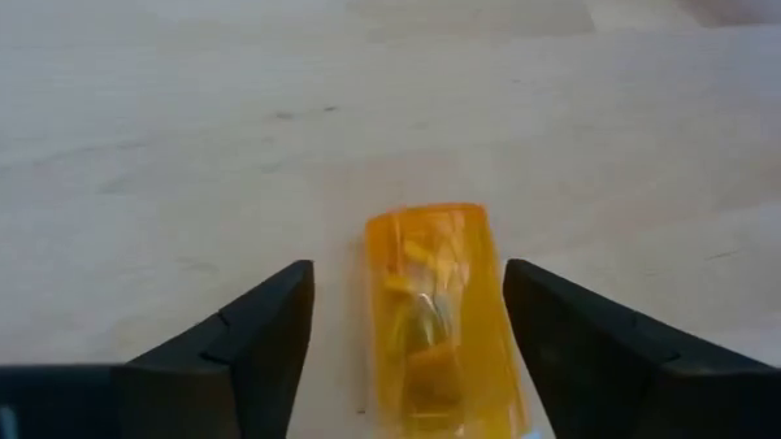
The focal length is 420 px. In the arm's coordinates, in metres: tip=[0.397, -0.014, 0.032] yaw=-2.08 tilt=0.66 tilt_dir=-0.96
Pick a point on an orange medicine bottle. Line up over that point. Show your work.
Orange medicine bottle: pixel (437, 316)
Where the gripper would land: (407, 282)
Gap right in the picture ≈ 0.004 m
Gap up in the picture ≈ -0.008 m
Picture right, in the arm's axes = (cos(yaw), sin(yaw)) = (cos(-2.08), sin(-2.08)) = (-0.487, -0.873)
Picture up, in the arm's axes = (-sin(yaw), cos(yaw)) = (0.873, -0.487)
Move = gap right × picture right + gap up × picture up = 0.004 × (-0.487, -0.873) + (-0.008) × (0.873, -0.487) = (-0.009, 0.000) m
New position = tip + move = (0.397, -0.014) + (-0.009, 0.000) = (0.388, -0.014) m
Distance to move = √((-0.009)² + 0.000²) = 0.009 m
Lined up before the move (within 0.02 m)? 0.009 < 0.02, so yes
